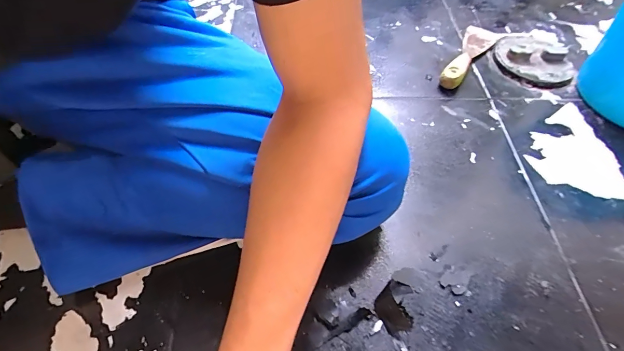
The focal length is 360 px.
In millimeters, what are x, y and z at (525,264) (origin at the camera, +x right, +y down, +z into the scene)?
(234, 98, 392)

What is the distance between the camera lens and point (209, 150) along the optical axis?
1.065 feet

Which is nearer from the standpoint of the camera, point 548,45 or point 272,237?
point 272,237

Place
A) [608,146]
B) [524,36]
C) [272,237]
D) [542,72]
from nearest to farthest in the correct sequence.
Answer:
[272,237] → [608,146] → [542,72] → [524,36]

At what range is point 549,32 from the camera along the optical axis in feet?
2.36

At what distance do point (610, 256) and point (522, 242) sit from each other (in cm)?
9.4

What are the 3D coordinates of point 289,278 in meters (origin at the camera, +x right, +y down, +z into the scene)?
(-0.016, 0.072, 0.249)

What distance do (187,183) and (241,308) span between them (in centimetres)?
13.3

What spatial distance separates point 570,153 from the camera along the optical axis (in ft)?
1.80

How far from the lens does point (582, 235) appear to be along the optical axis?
41.7 cm

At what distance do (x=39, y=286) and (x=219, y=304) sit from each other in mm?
182

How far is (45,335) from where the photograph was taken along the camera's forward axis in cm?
32.8

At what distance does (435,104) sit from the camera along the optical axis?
1.825 ft

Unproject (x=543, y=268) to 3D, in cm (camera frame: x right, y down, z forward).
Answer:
(25.2, 10.1, 38.9)

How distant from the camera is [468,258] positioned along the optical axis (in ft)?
1.28

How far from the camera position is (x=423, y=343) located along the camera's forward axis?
1.101 feet

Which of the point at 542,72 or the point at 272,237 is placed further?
the point at 542,72

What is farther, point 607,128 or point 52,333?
point 607,128

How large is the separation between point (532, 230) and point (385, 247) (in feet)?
0.59

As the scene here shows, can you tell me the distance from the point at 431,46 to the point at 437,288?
49.1cm

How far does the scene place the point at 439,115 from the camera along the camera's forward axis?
0.53m

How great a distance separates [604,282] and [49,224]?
58.0 centimetres

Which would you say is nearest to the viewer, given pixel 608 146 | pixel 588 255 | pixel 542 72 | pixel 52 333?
pixel 52 333
